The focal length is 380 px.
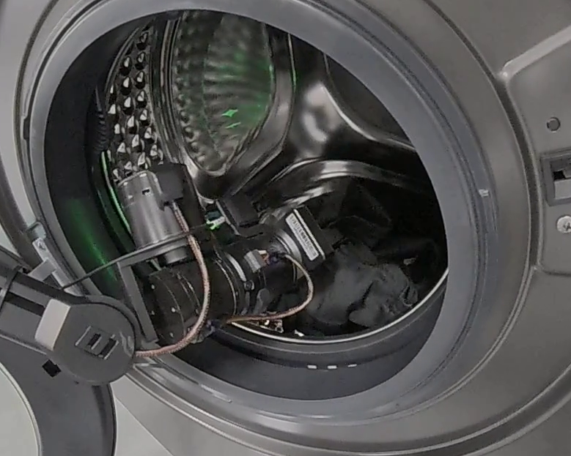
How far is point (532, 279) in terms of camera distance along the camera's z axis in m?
0.16

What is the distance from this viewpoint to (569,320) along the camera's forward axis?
0.16 m

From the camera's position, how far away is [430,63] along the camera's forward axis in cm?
14.0

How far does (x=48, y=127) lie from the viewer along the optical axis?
22.8 centimetres

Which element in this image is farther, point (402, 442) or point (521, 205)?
point (402, 442)

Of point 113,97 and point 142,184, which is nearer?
point 142,184

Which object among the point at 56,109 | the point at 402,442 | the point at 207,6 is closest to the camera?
the point at 207,6

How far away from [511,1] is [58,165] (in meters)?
0.29

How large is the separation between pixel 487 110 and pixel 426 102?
0.02 m

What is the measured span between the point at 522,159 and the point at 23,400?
0.42m

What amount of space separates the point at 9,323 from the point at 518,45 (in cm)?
28.0

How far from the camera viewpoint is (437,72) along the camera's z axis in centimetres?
14.1

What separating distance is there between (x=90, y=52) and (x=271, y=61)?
28.6 centimetres

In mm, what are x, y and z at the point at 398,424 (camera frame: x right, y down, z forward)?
(86, 139, 250)

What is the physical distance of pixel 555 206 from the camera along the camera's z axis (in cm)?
14.5

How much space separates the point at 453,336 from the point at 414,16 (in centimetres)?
15.4

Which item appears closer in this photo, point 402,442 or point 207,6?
point 207,6

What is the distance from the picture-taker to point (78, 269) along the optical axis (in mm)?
303

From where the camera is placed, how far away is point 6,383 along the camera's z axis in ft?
0.93

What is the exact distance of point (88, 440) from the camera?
0.32 metres

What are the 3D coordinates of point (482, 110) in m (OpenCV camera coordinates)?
(0.076, -0.047, 0.142)

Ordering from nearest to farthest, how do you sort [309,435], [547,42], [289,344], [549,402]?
[547,42], [549,402], [309,435], [289,344]

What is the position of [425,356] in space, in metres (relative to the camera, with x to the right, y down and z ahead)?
(0.083, 0.072, 0.210)
